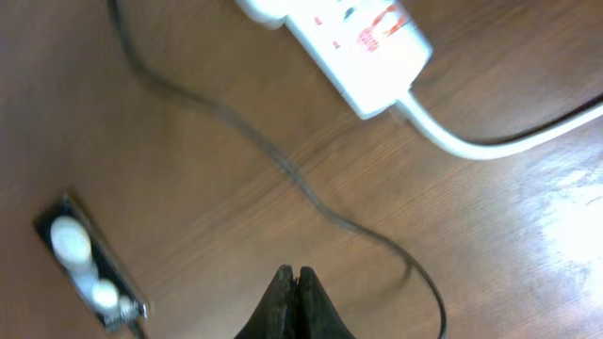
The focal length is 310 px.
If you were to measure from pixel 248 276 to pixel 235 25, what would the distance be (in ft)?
0.806

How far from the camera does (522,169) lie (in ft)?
0.808

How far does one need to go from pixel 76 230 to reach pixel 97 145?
4.22 inches

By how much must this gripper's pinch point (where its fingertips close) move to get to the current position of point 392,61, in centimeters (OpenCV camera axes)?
(7.0, -11.5, 13.4)

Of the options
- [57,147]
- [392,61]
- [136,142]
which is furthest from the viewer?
[57,147]

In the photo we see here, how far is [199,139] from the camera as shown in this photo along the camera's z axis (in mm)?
303

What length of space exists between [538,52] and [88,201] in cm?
45.7

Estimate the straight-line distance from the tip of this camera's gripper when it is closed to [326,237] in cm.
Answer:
20.2

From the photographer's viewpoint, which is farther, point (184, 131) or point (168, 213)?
point (168, 213)

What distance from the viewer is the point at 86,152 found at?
335 millimetres

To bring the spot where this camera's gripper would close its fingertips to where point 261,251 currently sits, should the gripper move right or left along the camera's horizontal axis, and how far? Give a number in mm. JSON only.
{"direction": "left", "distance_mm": 38}

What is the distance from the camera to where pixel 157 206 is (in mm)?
328

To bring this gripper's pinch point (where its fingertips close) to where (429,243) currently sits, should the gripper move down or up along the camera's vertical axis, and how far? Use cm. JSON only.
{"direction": "down", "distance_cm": 3.2}

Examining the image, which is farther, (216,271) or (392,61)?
(216,271)

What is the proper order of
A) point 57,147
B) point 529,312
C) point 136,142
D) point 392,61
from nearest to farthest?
point 392,61
point 529,312
point 136,142
point 57,147

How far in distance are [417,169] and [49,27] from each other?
39.5cm

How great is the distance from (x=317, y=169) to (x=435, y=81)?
12.3cm

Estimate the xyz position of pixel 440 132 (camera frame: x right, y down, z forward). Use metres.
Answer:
(0.115, -0.030, 0.247)

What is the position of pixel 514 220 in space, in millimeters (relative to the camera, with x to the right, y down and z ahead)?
(181, 44, 254)

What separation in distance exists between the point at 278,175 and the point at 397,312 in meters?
0.173

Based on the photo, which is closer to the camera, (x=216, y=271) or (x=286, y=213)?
(x=286, y=213)

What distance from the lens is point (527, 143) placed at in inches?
9.44

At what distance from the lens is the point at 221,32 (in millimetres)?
279

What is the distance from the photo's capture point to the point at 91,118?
1.068 feet

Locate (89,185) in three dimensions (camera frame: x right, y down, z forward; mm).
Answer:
(-236, 18, 342)

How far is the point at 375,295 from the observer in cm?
29.3

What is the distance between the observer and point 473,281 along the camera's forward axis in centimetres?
27.1
